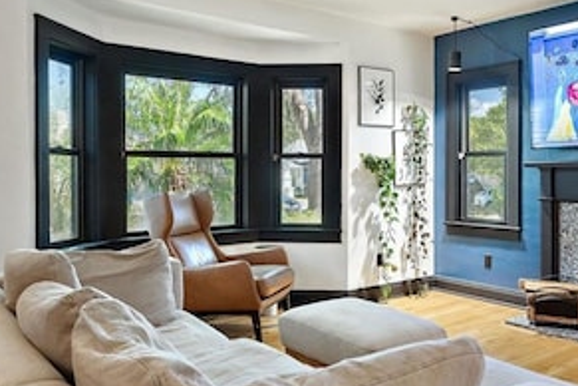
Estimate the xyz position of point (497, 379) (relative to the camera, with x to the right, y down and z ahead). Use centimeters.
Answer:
(75, 66, 187)

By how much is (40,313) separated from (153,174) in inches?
113

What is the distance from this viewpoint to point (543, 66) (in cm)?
406

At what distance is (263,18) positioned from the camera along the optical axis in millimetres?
4220

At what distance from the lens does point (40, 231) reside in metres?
3.56

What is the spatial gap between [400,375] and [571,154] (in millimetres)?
3633

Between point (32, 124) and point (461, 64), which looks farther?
point (461, 64)

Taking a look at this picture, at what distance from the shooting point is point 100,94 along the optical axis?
4166 millimetres

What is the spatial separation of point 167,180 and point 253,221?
0.81 m

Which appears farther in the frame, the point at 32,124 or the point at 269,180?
the point at 269,180

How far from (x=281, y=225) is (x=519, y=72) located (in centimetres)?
243

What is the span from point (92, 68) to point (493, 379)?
347 cm

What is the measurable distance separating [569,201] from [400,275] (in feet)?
5.59

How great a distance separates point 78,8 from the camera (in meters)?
3.88

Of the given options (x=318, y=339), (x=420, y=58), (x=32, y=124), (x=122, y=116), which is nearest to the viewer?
(x=318, y=339)

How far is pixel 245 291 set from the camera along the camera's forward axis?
11.7ft

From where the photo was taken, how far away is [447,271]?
5122 mm

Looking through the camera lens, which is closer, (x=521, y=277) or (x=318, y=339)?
(x=318, y=339)

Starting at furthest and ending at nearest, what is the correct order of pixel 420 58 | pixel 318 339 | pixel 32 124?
pixel 420 58
pixel 32 124
pixel 318 339

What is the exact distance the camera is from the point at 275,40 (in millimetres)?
4687

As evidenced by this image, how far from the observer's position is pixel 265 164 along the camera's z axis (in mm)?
4874

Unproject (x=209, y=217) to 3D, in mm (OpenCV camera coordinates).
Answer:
(-553, 179, 4231)

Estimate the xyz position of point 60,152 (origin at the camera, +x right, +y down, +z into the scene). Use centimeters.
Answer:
(-148, -28, 395)
